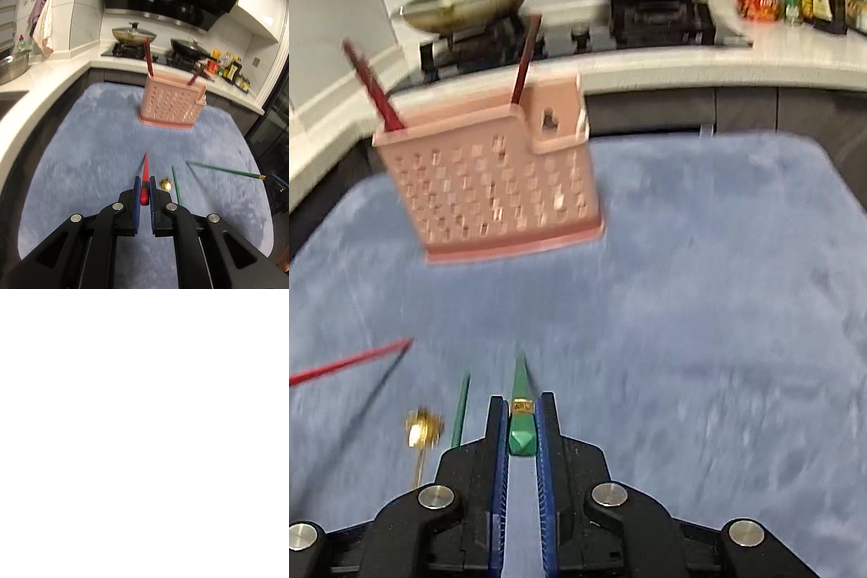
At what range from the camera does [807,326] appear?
0.313 metres

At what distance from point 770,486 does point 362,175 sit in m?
0.862

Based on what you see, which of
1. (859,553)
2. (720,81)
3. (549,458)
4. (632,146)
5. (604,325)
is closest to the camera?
(549,458)

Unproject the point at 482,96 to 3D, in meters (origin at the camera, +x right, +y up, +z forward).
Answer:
(-0.086, 0.182, 0.380)

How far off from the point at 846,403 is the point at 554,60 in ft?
2.460

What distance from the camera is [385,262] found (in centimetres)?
45.5

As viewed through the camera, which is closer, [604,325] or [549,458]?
[549,458]

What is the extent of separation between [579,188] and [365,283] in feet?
0.819

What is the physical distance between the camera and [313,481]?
10.63 inches

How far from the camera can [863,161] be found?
0.742 meters

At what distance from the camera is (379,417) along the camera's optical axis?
30.9 cm

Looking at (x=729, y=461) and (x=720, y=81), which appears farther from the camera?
(x=720, y=81)

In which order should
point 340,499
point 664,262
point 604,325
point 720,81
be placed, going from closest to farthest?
point 340,499 < point 604,325 < point 664,262 < point 720,81

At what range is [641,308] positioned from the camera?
35.4cm

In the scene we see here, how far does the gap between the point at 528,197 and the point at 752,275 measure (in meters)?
0.208

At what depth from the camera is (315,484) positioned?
268 mm

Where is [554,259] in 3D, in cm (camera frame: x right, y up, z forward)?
(-2.1, 2.8, 41.4)

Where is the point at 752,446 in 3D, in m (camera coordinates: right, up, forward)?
(0.114, -0.099, 0.254)

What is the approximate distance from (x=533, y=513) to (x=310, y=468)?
0.185 m

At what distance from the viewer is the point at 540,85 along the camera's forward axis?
374mm

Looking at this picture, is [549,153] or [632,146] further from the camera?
[632,146]

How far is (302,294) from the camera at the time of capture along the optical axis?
44.1 centimetres

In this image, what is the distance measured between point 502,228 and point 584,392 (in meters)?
0.186
